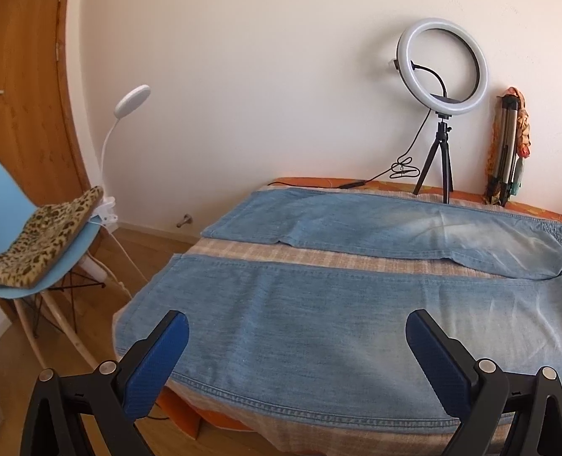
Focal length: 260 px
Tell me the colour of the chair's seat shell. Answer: The chair's seat shell is light blue.
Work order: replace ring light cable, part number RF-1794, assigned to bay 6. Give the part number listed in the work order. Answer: RF-1794
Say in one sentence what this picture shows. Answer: A pair of jeans is spread out on a checked cloth in front of two robot grippers, with a ring light on a tripod behind it and a chair off to the left.
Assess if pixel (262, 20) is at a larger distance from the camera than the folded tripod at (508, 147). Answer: yep
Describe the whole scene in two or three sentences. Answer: Blue denim lies flat on a checked cloth against a plain pale wall, with black gripper jaws reaching in from the bottom corners. A ring light stands on a small black tripod at the back, near a folded stand leaning on the wall. On the left, a chair with a leopard-print cushion sits on a wooden floor near a white lamp and a brown door.
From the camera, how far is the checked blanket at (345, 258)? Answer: about 413 mm
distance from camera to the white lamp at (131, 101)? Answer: about 432 mm
